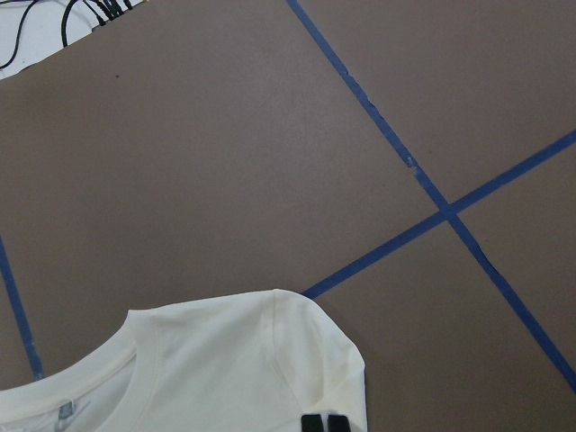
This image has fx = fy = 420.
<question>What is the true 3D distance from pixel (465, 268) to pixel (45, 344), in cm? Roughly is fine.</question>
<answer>about 38cm</answer>
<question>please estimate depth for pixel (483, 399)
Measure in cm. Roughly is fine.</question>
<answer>about 32cm</answer>
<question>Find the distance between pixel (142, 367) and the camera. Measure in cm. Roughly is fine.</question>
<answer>about 36cm</answer>
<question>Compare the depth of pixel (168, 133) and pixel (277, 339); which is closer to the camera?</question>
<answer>pixel (277, 339)</answer>
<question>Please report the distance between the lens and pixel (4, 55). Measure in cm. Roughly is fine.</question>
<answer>about 66cm</answer>
